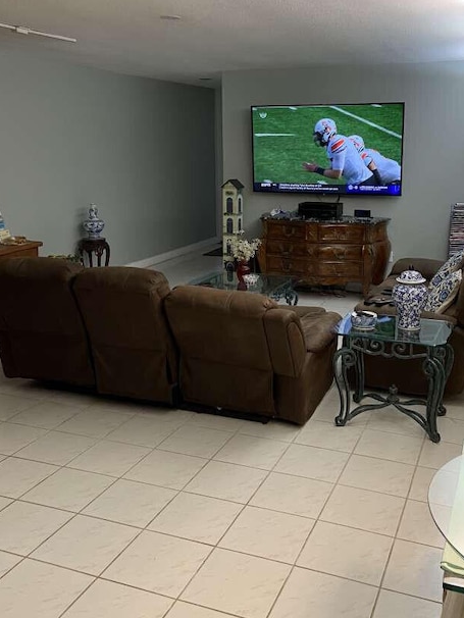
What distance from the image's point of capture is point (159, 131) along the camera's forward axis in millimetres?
8558

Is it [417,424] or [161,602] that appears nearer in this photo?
[161,602]

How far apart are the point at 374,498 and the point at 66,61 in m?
5.60

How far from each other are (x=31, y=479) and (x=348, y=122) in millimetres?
5081

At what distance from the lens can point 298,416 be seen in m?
3.67

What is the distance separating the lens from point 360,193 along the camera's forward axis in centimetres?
687

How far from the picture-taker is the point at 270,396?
12.0 ft

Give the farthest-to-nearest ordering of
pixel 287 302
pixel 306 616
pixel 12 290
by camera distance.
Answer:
1. pixel 287 302
2. pixel 12 290
3. pixel 306 616

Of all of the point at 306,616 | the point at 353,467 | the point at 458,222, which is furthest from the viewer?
the point at 458,222

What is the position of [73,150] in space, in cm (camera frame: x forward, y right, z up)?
(706, -179, 180)

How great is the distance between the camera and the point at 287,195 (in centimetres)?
726

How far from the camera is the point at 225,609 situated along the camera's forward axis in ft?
7.65

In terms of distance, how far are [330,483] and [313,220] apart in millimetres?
4026

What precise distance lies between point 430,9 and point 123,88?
4719 mm

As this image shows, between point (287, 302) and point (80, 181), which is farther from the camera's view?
point (80, 181)

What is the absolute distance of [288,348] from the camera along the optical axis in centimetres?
337

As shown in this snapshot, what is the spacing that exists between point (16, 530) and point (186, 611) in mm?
915

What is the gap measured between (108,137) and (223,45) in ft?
8.81

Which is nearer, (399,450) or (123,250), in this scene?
(399,450)

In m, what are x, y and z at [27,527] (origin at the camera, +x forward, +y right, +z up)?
(2.83, -0.89, -0.95)

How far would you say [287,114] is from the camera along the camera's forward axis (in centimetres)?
698

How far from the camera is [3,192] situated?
6206 millimetres

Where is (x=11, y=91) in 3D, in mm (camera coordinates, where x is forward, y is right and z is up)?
(6114, -2165, 2142)
